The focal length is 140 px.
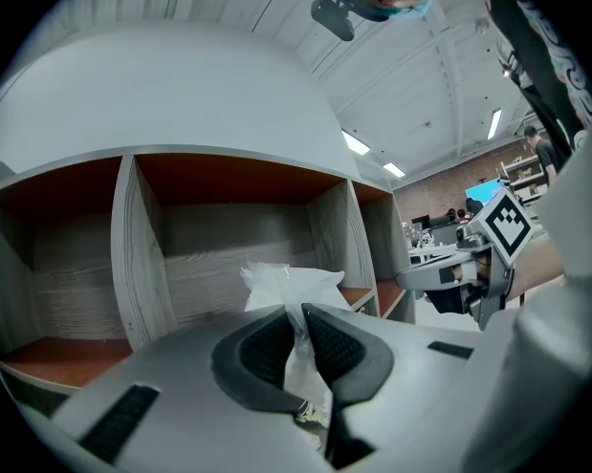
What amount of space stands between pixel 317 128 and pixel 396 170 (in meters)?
3.115

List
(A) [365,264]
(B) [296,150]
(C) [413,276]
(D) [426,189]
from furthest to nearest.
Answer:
(D) [426,189] > (B) [296,150] > (A) [365,264] > (C) [413,276]

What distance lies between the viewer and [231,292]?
217 mm

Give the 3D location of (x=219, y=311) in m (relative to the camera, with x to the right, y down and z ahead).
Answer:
(-0.121, 0.118, 0.199)

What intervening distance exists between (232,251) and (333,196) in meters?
0.213

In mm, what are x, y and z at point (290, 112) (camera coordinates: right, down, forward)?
(-20, -431, 408)

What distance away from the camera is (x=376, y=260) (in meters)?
0.454

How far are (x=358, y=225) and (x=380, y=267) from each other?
295 millimetres

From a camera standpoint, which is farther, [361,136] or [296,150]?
[361,136]

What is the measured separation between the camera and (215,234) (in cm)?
22.3

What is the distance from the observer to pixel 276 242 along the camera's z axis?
0.935 ft

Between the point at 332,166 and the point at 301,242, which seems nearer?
the point at 301,242

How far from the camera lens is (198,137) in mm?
228

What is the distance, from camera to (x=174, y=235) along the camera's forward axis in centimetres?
18.5

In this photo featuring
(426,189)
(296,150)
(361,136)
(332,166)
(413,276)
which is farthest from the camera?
(426,189)

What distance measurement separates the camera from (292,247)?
0.990 feet

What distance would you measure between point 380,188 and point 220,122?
0.422 metres

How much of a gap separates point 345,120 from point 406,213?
3.283m

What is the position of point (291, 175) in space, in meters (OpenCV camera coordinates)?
(-0.007, -0.089, 0.200)

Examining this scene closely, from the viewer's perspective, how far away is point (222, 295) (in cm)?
20.7

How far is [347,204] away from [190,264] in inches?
11.09

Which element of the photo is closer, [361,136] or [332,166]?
[332,166]

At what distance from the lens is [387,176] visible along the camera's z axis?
3.383m
